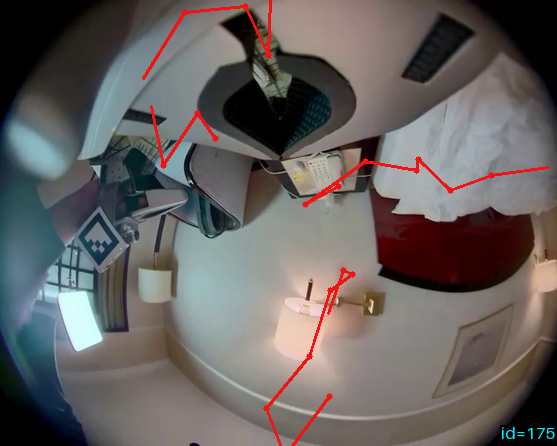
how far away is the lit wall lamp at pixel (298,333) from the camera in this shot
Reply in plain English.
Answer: It's roughly 520 millimeters from the lens.
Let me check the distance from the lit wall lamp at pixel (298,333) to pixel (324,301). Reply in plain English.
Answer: Looks like 264 millimeters.
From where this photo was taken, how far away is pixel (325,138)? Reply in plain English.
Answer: I'd estimate 69 millimeters.
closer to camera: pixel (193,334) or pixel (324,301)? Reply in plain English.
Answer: That's pixel (324,301).
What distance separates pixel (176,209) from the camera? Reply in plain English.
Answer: Its depth is about 993 millimeters.
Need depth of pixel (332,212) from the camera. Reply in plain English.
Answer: Estimated at 840 millimeters.
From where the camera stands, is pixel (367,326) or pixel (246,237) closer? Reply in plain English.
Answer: Pixel (367,326) is the nearer one.
